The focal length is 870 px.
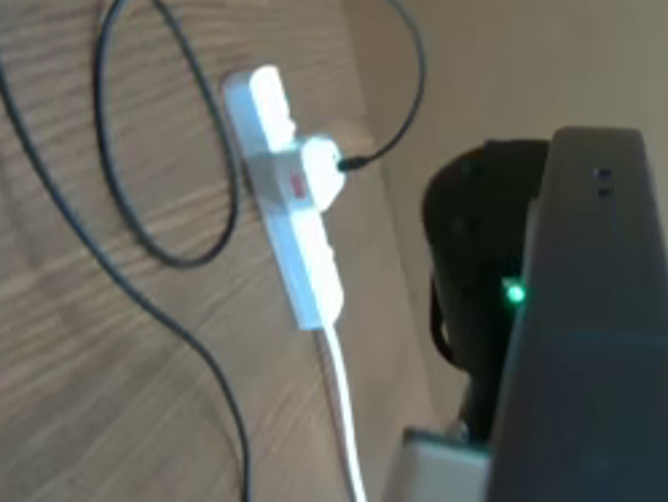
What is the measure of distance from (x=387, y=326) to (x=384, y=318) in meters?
0.011

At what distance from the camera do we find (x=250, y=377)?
62.7 centimetres

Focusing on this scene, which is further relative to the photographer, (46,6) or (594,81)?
(594,81)

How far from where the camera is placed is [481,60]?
95.7 cm

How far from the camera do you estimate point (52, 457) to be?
0.431m

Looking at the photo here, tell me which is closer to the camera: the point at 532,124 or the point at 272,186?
the point at 272,186

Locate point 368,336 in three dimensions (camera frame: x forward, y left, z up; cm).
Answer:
(87.3, -3.7, -8.5)

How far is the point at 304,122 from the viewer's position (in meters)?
0.812

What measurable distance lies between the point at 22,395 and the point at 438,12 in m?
0.676

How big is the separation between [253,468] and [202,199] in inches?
7.19

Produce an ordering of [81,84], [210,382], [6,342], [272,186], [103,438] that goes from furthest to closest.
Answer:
[272,186] → [210,382] → [81,84] → [103,438] → [6,342]

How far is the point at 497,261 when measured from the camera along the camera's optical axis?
244 millimetres

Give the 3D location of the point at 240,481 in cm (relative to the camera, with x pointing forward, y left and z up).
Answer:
(58.9, 5.9, -15.1)

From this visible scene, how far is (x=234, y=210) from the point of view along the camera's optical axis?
647 millimetres

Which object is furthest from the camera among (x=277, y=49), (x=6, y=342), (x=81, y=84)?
(x=277, y=49)

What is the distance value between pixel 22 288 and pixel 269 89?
0.977 ft

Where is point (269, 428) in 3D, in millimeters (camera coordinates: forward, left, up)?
(639, 43, -126)

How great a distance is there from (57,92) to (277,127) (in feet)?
0.722

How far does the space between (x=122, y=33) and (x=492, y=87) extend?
0.508m

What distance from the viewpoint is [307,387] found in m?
0.719

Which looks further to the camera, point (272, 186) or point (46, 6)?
point (272, 186)

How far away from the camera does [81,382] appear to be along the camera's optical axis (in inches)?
18.06

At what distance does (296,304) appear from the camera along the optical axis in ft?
2.355
